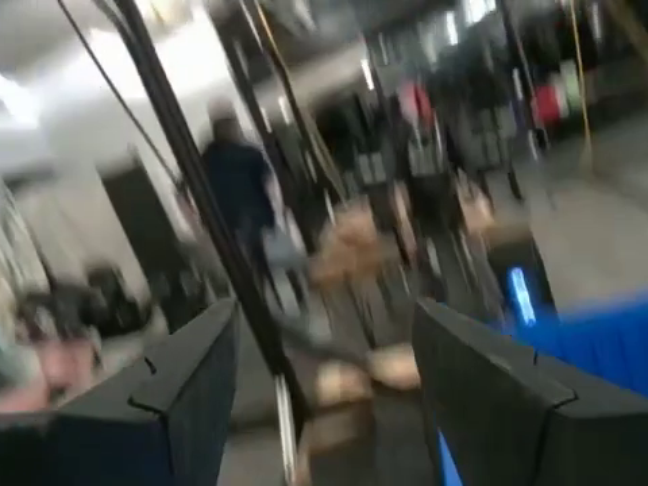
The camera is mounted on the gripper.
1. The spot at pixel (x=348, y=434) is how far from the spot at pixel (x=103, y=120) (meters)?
About 2.87 m
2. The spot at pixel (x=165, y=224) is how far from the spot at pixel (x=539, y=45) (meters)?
About 3.35 m
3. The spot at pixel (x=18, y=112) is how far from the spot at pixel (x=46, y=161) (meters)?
About 0.36 m
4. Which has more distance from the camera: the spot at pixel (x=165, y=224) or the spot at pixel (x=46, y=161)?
The spot at pixel (x=46, y=161)
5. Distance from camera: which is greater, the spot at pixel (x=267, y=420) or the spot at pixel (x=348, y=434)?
The spot at pixel (x=267, y=420)
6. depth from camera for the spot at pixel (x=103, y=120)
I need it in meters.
About 2.87 m
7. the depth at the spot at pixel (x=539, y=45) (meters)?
About 3.66 m
